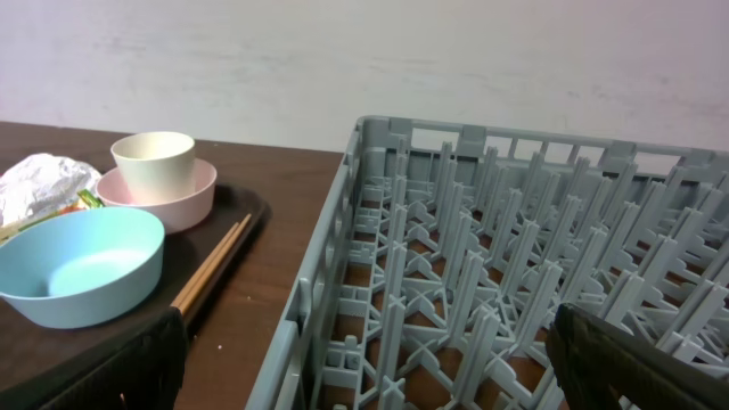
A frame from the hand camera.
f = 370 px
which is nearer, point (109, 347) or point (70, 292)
point (109, 347)
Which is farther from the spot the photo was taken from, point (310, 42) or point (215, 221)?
point (310, 42)
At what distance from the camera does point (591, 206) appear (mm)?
401
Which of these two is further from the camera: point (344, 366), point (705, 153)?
point (705, 153)
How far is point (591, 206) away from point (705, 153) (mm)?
159
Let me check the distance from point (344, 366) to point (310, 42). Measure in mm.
454
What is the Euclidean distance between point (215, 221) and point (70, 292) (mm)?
143
